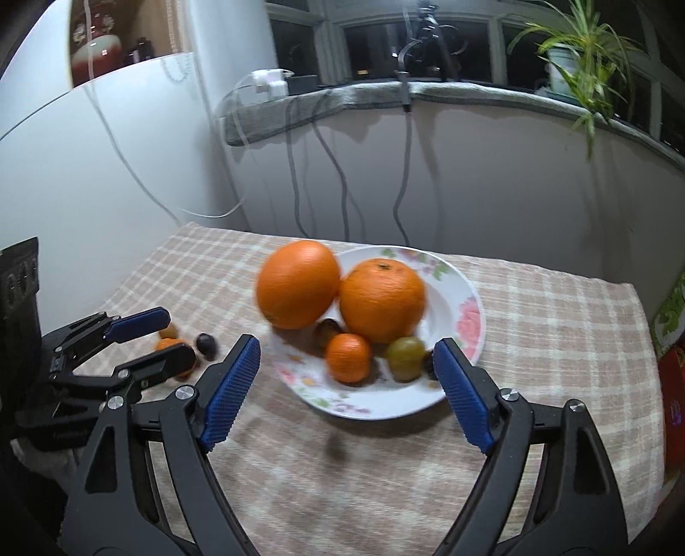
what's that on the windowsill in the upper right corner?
a potted plant with long, thin leaves
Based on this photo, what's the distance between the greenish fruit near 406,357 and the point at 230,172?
About 24.1 inches, straight-line.
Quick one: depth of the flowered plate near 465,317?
7.8 inches.
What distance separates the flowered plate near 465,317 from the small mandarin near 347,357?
Just about 4.0 inches.
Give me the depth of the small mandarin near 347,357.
Maybe 7.0 inches.
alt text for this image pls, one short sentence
Black robot grippers with blue pads reach around a floral plate of fruit on a checked tablecloth.
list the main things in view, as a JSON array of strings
["floral plate", "large orange fruits", "small orange fruits", "greenish fruit", "small dark round items", "checked tablecloth", "black gripper arms with blue pads", "potted plant", "cables", "window"]
